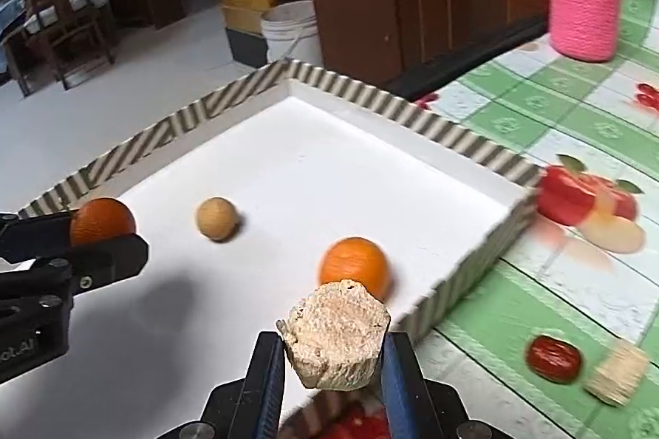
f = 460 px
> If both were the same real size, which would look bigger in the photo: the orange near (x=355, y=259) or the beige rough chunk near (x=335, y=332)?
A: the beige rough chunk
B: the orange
A
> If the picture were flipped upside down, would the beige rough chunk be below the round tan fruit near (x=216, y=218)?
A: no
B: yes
A
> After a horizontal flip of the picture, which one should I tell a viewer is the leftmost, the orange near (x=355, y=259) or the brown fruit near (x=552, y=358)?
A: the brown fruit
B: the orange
A
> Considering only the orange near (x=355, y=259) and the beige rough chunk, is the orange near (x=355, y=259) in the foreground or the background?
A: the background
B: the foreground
A
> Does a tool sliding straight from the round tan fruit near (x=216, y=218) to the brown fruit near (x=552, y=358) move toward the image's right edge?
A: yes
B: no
A
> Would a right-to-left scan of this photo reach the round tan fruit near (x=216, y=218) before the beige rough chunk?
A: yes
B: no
B
